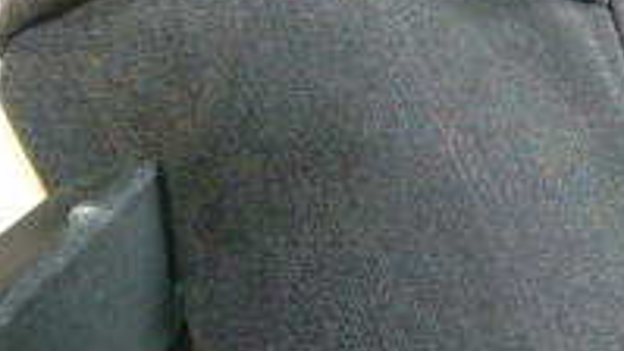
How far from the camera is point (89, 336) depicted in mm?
70

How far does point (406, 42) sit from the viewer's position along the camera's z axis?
0.084 meters

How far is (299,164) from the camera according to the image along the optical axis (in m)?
0.076

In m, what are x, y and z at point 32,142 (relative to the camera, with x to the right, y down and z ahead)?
(-0.036, -0.004, 0.093)

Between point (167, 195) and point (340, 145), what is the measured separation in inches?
0.85

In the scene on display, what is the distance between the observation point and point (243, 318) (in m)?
0.075

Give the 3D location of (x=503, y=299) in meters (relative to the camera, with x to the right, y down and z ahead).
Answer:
(0.021, 0.014, 0.073)

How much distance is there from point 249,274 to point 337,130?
0.018m

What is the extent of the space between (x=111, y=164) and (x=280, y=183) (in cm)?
2.4

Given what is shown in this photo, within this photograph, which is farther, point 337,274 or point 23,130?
point 23,130

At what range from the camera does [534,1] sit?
0.306ft

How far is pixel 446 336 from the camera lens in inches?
2.79

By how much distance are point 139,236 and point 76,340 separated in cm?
1.3

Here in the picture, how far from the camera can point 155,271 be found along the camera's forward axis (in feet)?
0.265

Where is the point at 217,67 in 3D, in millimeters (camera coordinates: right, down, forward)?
(-10, -12, 80)

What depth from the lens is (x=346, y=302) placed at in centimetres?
7.2

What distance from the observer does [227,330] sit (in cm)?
7.5

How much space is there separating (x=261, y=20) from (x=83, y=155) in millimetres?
28

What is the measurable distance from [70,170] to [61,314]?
30 millimetres
